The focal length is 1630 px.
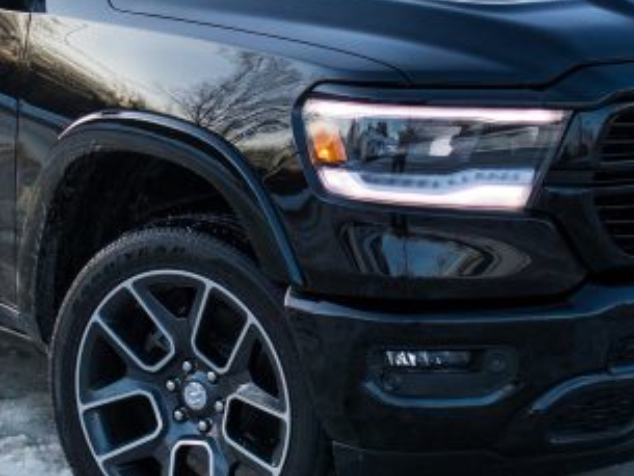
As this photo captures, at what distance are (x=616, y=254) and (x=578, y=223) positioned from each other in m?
0.12

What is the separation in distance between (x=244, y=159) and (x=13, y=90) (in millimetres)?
878

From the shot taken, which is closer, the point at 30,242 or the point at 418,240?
the point at 418,240

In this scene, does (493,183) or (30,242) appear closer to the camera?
(493,183)

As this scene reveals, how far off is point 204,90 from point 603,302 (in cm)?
96

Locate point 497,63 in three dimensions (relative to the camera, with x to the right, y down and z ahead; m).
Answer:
(0.36, -0.35, 3.24)

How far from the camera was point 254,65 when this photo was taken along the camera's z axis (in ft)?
11.3

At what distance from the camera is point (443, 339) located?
3219mm

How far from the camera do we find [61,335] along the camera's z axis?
12.7 ft

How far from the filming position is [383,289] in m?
3.24

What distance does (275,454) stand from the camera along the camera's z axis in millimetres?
3555

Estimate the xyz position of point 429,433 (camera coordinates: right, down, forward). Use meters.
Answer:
(0.22, 0.39, 3.28)

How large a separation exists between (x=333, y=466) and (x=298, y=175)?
0.64m

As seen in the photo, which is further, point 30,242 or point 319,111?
point 30,242

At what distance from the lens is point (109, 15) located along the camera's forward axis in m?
3.83

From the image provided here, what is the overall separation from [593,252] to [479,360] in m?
0.31

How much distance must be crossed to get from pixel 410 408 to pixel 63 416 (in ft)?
3.31

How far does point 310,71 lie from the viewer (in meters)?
3.33

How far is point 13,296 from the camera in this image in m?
4.19

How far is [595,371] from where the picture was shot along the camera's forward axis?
326cm

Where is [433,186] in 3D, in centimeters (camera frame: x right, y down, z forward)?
(23, -10, 322)
